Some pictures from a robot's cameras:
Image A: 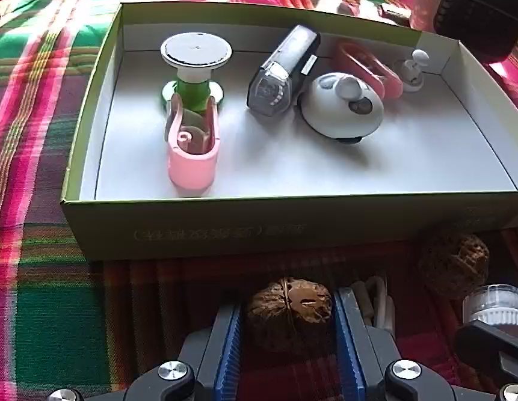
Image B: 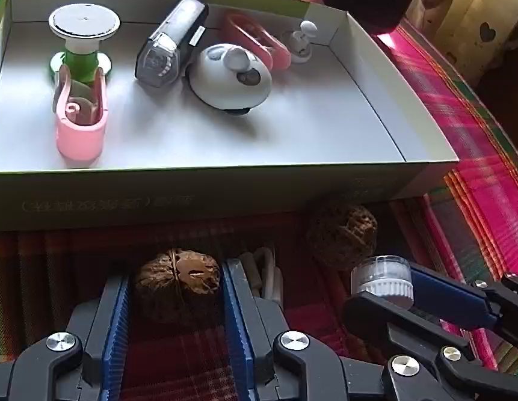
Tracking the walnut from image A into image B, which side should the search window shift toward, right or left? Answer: left
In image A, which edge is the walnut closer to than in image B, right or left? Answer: right
